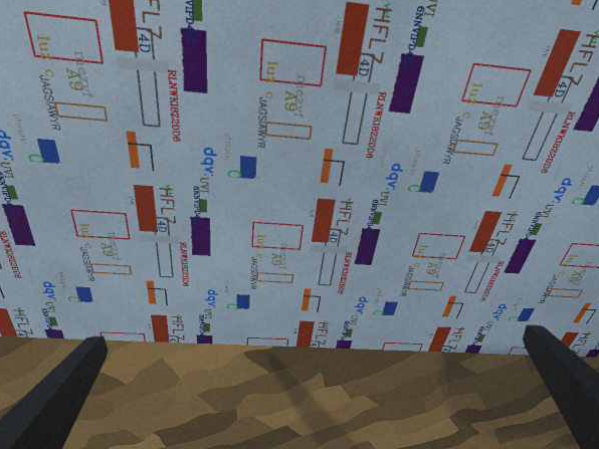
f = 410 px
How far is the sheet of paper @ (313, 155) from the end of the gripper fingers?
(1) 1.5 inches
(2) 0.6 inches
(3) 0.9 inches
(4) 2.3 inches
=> 4
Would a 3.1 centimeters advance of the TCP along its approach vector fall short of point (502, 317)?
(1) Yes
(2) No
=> 1
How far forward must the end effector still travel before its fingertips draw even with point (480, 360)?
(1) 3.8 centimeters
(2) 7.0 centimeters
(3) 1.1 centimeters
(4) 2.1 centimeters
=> 2
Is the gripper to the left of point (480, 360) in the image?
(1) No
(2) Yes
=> 2
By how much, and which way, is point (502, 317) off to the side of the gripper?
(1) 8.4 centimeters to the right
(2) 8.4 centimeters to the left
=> 1
